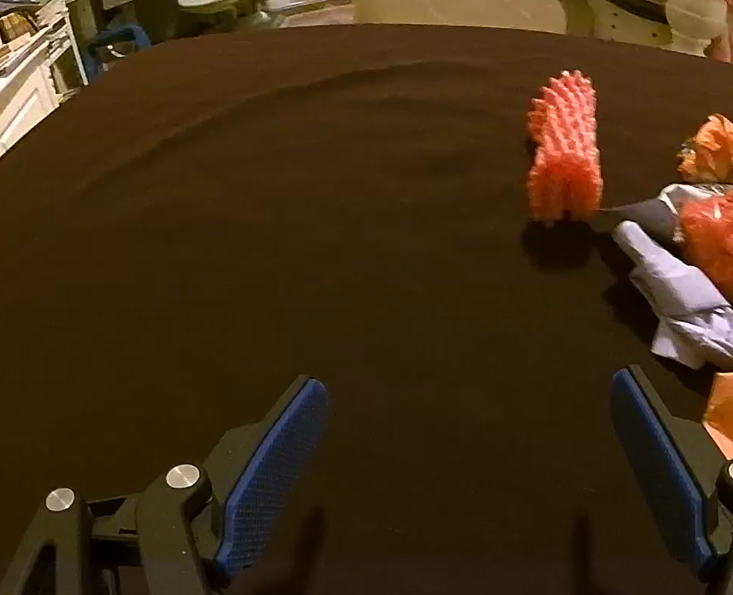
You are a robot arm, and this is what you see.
- From this vantage point, how far off is the surface at (710,530)?
[1] 0.052m
[2] 0.079m
[3] 0.035m
- 1
- The surface at (292,289) — depth?
[1] 0.106m
[2] 0.659m
[3] 0.358m
[4] 0.194m
- 4
- depth from camera for the surface at (452,566)
[1] 0.258m
[2] 0.118m
- 2
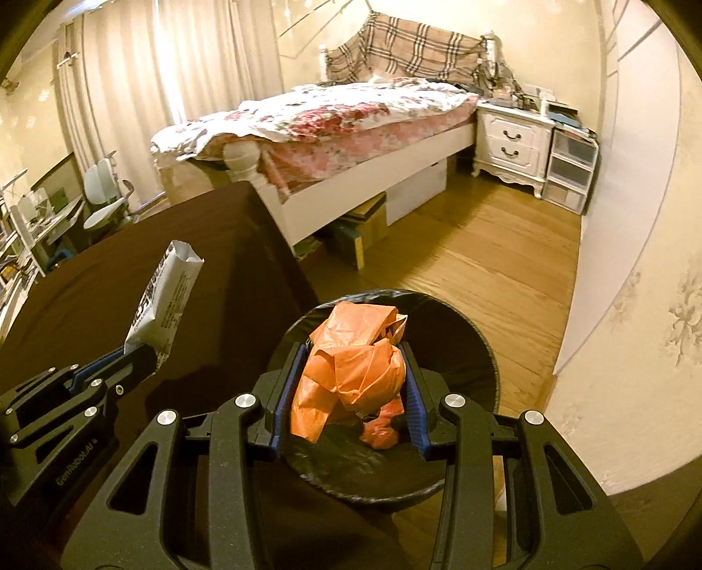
- From this vantage point, how far off is the surface at (444,306)?
[1] 0.170m
[2] 0.633m
[3] 0.328m
[4] 1.223m
- 3
- The surface at (494,200) — depth?
[1] 0.657m
[2] 1.427m
- 2
- depth from camera for the surface at (429,167)
[1] 1.303m
[2] 0.601m
- 1
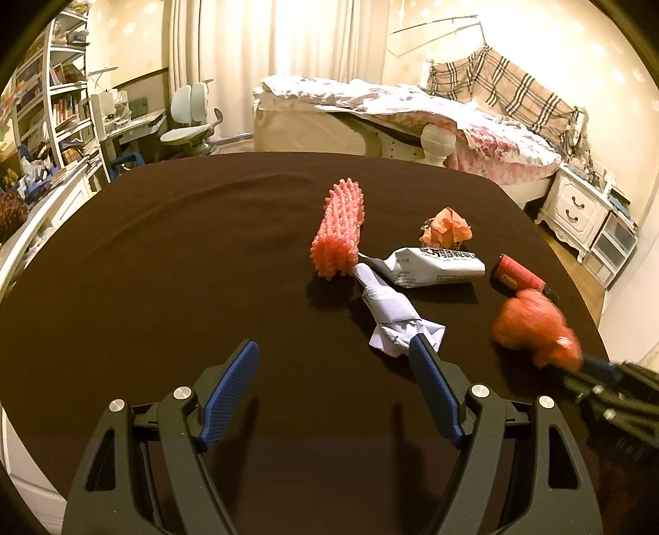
- From this vantage point, how far off is the surface at (403,351)?
[1] 0.351m
[2] 0.134m
[3] 0.217m
- 2
- The surface at (169,240) — depth?
[1] 0.383m
[2] 0.210m
- 2
- depth from camera for the surface at (259,188)
[1] 0.129m
[2] 0.282m
[3] 0.059m
- 2
